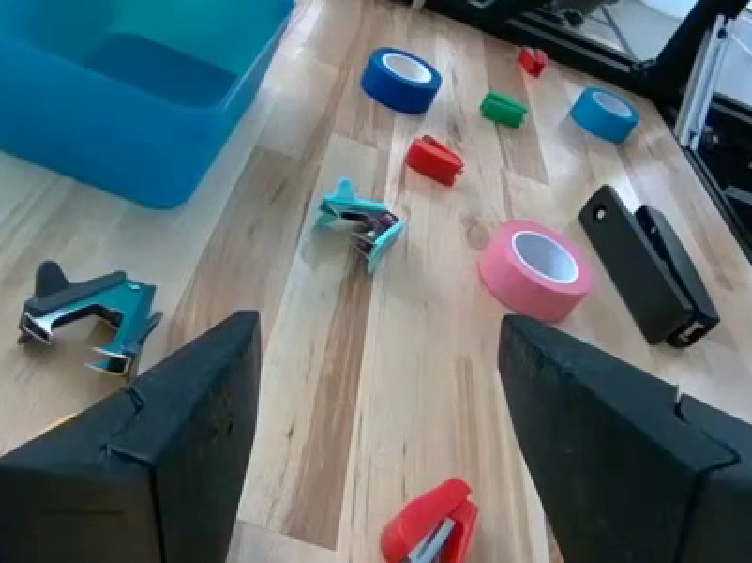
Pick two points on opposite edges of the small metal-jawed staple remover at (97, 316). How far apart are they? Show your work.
Real size ≈ 4.4 cm
Edges: (34, 293), (147, 334)
Size in pixels = sqrt((147 - 34)^2 + (334 - 293)^2) = 120 px
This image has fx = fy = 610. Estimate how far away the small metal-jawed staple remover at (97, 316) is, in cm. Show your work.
Distance = focal length * real size / size in pixels = 610 * 4.4 / 120 = 22.4 cm
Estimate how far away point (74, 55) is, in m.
0.381
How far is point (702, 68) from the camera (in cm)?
66.3
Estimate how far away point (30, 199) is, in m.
0.290
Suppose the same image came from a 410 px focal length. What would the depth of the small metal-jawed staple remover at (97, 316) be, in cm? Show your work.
Distance = focal length * real size / size in pixels = 410 * 4.4 / 120 = 15.0 cm
